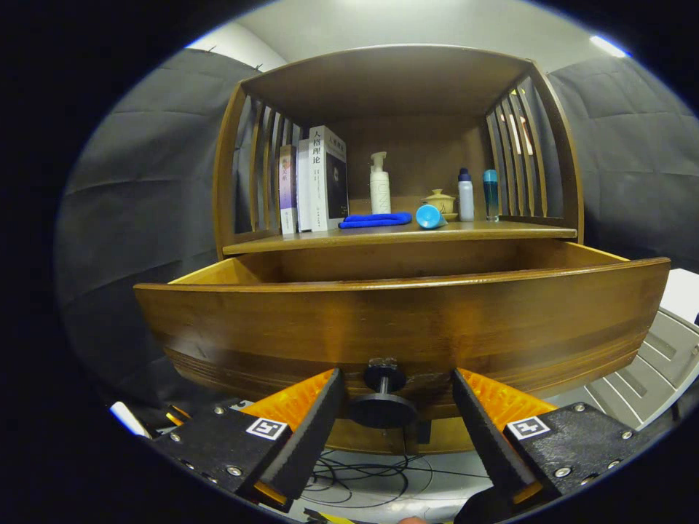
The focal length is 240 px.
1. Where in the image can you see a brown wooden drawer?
(402,320)
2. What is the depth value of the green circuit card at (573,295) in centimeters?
not in this picture
